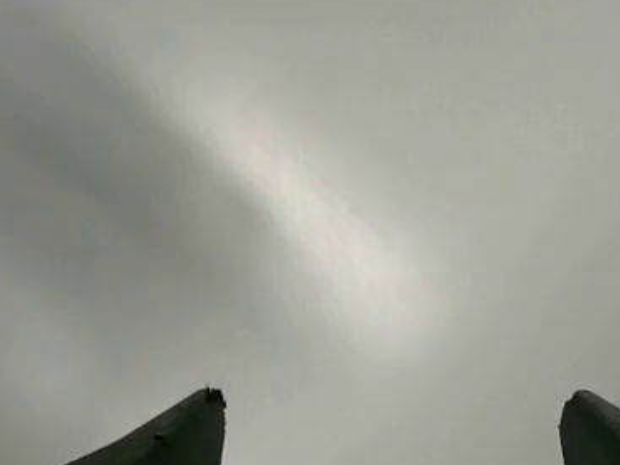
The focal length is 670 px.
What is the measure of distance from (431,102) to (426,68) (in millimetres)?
19

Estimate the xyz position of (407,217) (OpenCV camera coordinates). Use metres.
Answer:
(0.060, -0.009, 0.402)

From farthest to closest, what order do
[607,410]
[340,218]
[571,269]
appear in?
[571,269]
[340,218]
[607,410]

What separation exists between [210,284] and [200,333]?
2.9 centimetres

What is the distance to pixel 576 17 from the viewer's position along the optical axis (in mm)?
403

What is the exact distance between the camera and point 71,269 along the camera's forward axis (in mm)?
374

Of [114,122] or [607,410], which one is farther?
[114,122]

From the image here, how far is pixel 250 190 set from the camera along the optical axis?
0.385 m

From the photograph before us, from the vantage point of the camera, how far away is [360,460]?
42.0cm

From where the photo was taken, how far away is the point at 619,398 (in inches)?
17.72

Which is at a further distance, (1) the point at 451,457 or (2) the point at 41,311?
(1) the point at 451,457

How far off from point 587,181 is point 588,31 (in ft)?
0.303

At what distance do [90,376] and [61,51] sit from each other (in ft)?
0.560

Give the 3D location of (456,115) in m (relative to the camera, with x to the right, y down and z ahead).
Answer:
(0.088, -0.069, 0.399)

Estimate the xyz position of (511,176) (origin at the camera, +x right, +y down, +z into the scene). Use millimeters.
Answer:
(126, -35, 410)

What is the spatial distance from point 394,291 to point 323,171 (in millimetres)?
85

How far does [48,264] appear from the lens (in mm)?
372

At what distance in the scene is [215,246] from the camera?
0.386 m

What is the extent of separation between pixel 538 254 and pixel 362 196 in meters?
0.125

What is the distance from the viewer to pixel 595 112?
414 millimetres

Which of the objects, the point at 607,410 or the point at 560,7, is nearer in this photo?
the point at 607,410

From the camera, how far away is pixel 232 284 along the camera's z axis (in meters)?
0.390

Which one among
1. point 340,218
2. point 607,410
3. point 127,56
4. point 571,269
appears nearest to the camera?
point 607,410
